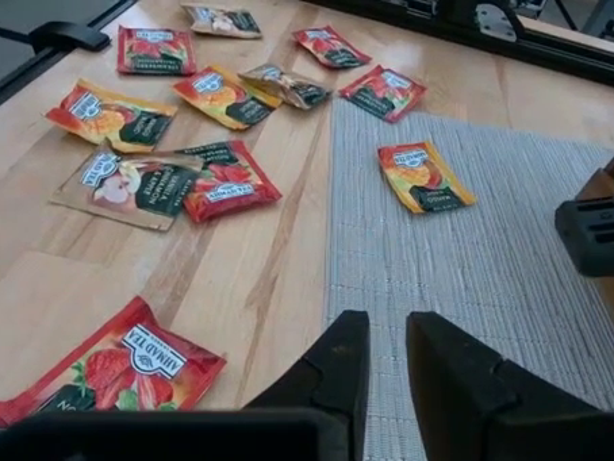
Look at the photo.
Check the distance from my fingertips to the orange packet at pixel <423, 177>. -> roughly 264 millimetres
